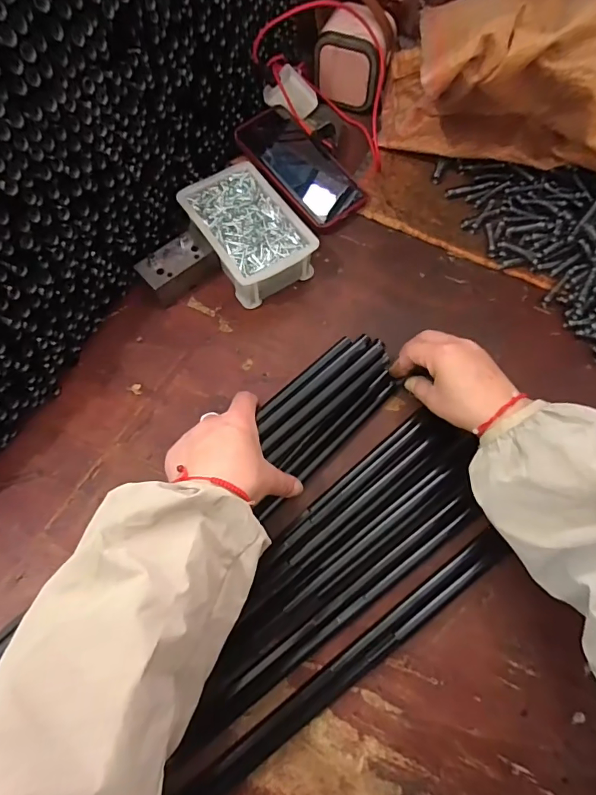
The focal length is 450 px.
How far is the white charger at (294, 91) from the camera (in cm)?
55.3
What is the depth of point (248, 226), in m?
0.466
